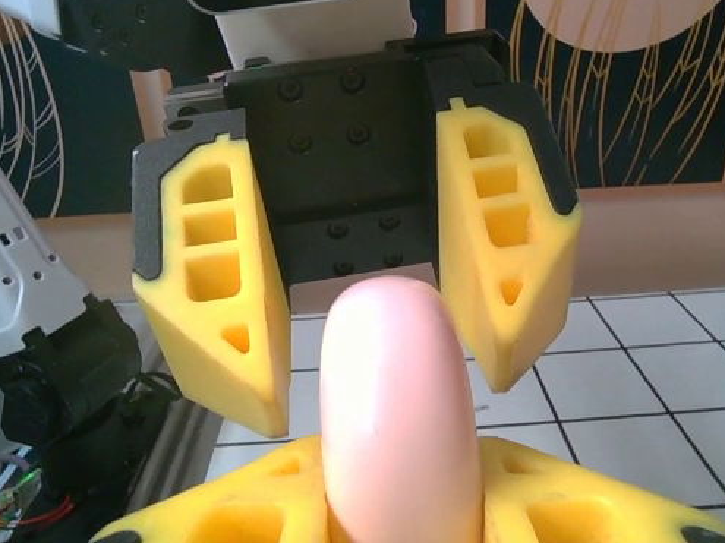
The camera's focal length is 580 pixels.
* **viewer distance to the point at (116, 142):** 26.6 in
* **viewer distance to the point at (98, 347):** 16.2 in
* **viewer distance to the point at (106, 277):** 29.7 in
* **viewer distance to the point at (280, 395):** 4.3 in
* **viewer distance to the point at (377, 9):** 6.1 in
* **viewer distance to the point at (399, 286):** 3.2 in
